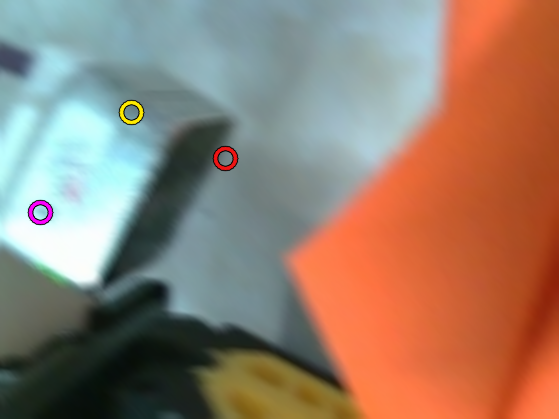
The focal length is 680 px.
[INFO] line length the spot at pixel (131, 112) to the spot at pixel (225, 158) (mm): 107
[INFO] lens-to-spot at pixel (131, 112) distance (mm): 131
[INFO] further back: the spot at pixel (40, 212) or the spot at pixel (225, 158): spot at pixel (225, 158)
